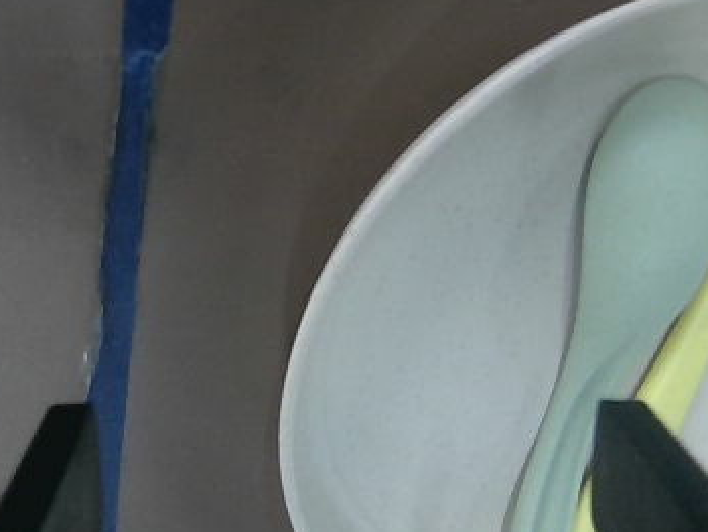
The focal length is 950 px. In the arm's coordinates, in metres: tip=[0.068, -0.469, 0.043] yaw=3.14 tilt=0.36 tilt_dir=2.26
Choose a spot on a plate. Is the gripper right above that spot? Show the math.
Plate: pixel (431, 340)
Spot straight below the gripper: (261, 228)
Gap right in the picture ≈ 0.041 m
Gap up in the picture ≈ -0.034 m
Picture right, in the arm's axes = (cos(yaw), sin(yaw)) = (cos(3.14), sin(3.14)) = (-1.000, 0.002)
Picture up, in the arm's axes = (-sin(yaw), cos(yaw)) = (-0.002, -1.000)
Move = gap right × picture right + gap up × picture up = 0.041 × (-1.000, 0.002) + (-0.034) × (-0.002, -1.000) = (-0.041, 0.034) m
New position = tip + move = (0.068, -0.469) + (-0.041, 0.034) = (0.027, -0.435) m
Distance to move = √((-0.041)² + 0.034²) = 0.053 m
Lined up (within 0.02 m)? 0.053 ≥ 0.02, so no
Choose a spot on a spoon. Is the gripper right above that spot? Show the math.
Spoon: pixel (660, 167)
Spot straight below the gripper: (261, 228)
Gap right in the picture ≈ 0.089 m
Gap up in the picture ≈ 0.013 m
Picture right, in the arm's axes = (cos(yaw), sin(yaw)) = (cos(3.14), sin(3.14)) = (-1.000, 0.002)
Picture up, in the arm's axes = (-sin(yaw), cos(yaw)) = (-0.002, -1.000)
Move = gap right × picture right + gap up × picture up = 0.089 × (-1.000, 0.002) + 0.013 × (-0.002, -1.000) = (-0.089, -0.013) m
New position = tip + move = (0.068, -0.469) + (-0.089, -0.013) = (-0.021, -0.482) m
Distance to move = √((-0.089)² + (-0.013)²) = 0.090 m
Lined up (within 0.02 m)? 0.090 ≥ 0.02, so no
